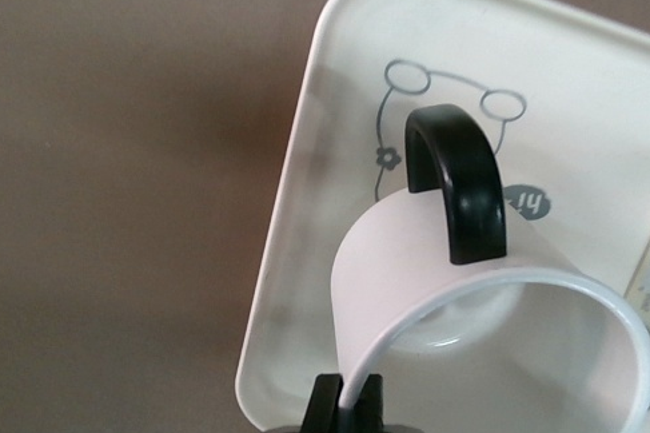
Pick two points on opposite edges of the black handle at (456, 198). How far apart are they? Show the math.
Physical span ≈ 4.6 cm
Opposite edges: (438, 105), (470, 263)
Apparent span = √((470 − 438)² + (263 − 105)²) = 161 px
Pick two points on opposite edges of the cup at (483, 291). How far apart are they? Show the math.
Physical span ≈ 10.8 cm
Opposite edges: (338, 251), (647, 336)
Apparent span = √((647 − 338)² + (336 − 251)²) = 320 px
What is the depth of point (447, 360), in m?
0.22
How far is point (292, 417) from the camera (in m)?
0.25
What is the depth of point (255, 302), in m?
0.22
